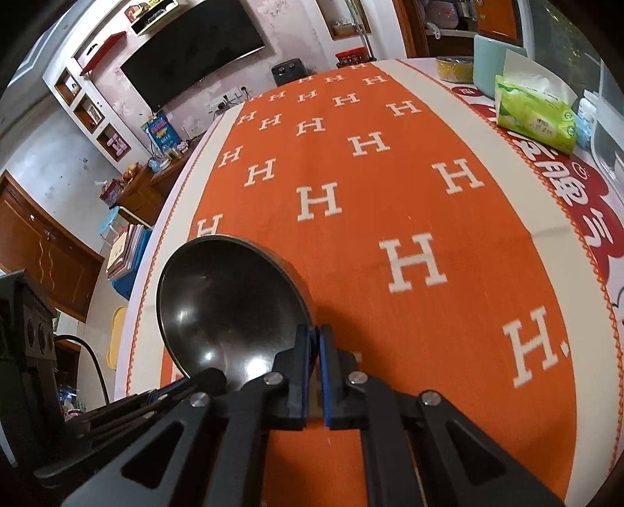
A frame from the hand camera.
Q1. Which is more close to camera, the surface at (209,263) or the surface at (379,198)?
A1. The surface at (209,263) is the nearer one.

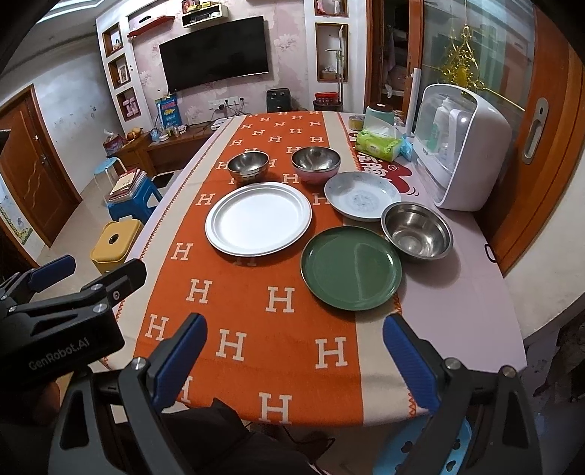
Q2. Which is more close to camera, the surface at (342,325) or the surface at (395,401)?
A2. The surface at (395,401) is the nearer one.

